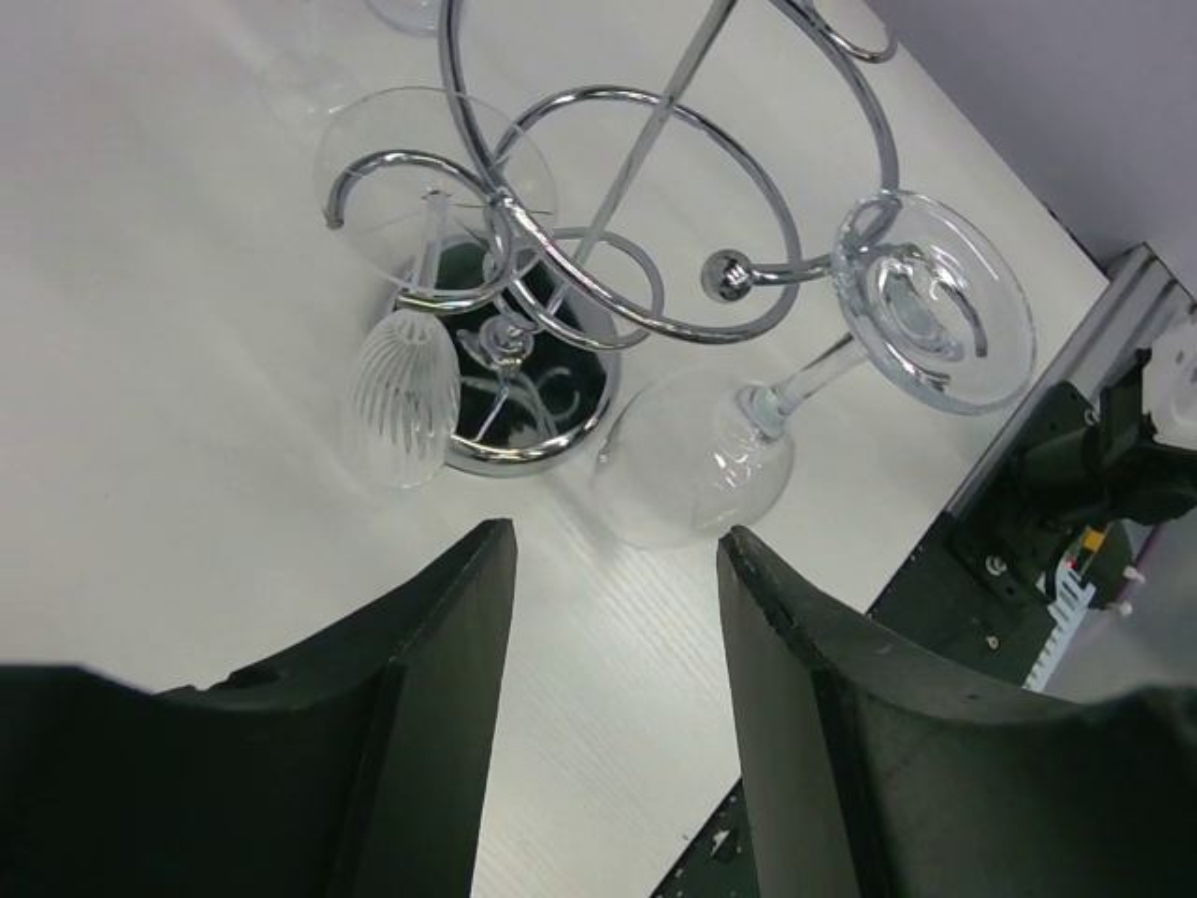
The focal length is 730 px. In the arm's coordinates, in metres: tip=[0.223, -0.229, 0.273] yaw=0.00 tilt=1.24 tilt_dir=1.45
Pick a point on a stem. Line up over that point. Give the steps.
Stem: at (767, 403)
Spot straight below the gripper: (457, 647)
Error right in the picture: about 0.086 m
Error up in the picture: about 0.076 m
Picture right, in the arm's axes = (cos(yaw), sin(yaw)) = (cos(0.00), sin(0.00)) = (1.000, 0.000)
Picture up, in the arm's axes = (-sin(yaw), cos(yaw)) = (0.000, 1.000)
Move = error right * picture right + error up * picture up = 0.086 * (1.000, 0.000) + 0.076 * (0.000, 1.000) = (0.086, 0.076) m
Target = tip + move = (0.223, -0.229) + (0.086, 0.076) = (0.309, -0.153) m
Length of the move = sqrt(0.086^2 + 0.076^2) = 0.115 m
Already lined up (within 0.02 m)? 0.115 >= 0.02, so no
